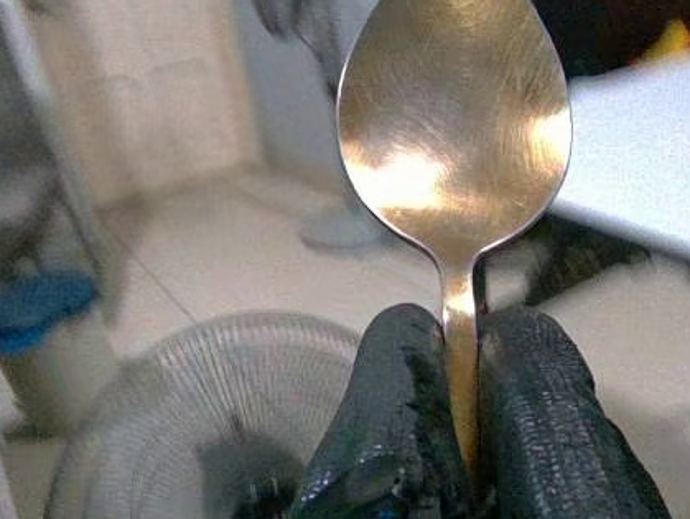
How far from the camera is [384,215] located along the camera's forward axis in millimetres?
117

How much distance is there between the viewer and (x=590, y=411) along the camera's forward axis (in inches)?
2.61

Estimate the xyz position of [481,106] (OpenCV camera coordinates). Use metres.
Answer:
(0.024, -0.027, 0.115)

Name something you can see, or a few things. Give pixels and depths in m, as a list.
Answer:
- spoon (453, 114): 0.117 m

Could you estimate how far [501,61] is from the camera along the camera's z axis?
4.53 inches

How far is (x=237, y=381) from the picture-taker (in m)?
0.745

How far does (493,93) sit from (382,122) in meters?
0.020

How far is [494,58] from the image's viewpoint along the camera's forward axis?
115 millimetres

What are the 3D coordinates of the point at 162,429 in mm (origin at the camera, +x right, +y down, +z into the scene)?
(-190, 179, 715)

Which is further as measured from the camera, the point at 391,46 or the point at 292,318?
the point at 292,318

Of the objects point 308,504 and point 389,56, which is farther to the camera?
point 389,56

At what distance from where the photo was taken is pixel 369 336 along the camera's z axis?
0.092 metres

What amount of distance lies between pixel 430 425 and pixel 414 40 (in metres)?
0.078

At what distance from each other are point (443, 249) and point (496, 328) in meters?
0.026

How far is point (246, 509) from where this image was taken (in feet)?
2.325

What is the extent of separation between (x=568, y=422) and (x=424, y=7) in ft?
0.265

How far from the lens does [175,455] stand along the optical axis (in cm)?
72.1

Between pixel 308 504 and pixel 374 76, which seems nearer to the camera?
pixel 308 504
